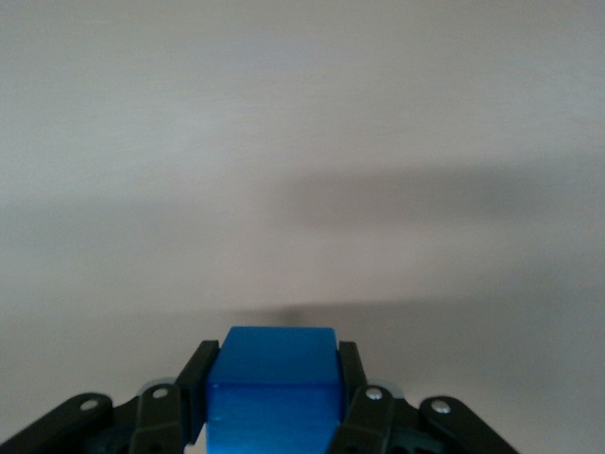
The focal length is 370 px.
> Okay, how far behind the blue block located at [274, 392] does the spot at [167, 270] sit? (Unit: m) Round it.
0.08
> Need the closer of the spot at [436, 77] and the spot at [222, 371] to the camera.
spot at [222, 371]
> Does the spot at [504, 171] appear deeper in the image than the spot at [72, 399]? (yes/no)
Yes.
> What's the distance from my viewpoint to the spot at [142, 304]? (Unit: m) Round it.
0.21
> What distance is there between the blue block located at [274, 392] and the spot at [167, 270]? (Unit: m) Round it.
0.11
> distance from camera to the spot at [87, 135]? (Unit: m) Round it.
0.20
